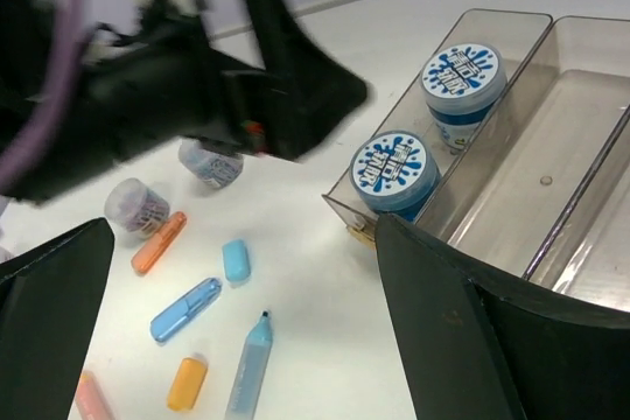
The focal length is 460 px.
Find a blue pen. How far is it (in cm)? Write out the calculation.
Pixel: (177, 315)
Edge pixels: (153, 335), (219, 280)
Span in the image = sqrt((219 - 153)**2 + (335 - 280)**2) = 86 px
Physical span ~ 8.6 cm
Distance from the camera = focal length * physical span / span in the image = 460 * 8.6 / 86 = 46.0 cm
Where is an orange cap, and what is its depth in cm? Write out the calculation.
Pixel: (146, 257)
Edge pixels: (134, 270), (184, 214)
Span in the image = sqrt((184 - 134)**2 + (270 - 214)**2) = 75 px
Physical span ~ 8.5 cm
Distance from the camera = focal length * physical span / span in the image = 460 * 8.5 / 75 = 52.1 cm
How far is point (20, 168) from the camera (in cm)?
20.4
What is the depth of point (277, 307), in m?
0.42
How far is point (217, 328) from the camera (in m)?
0.44
